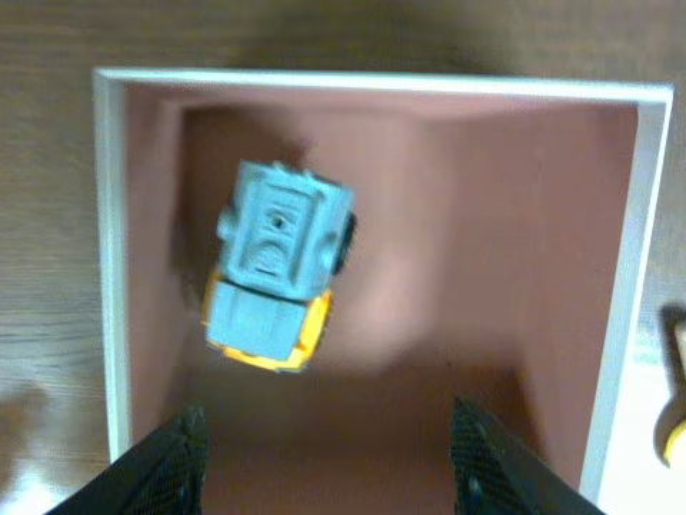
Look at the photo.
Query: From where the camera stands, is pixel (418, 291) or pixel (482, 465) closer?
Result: Pixel (482, 465) is nearer.
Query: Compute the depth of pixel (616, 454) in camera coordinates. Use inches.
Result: Its depth is about 11 in.
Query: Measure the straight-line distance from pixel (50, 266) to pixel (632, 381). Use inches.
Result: Estimated: 13 in.
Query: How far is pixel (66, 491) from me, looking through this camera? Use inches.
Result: Approximately 11 in.
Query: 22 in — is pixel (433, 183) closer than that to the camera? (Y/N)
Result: Y
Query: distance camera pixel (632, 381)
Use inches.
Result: About 11 in.
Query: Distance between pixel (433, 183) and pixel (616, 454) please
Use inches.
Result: Roughly 8 in in a straight line.
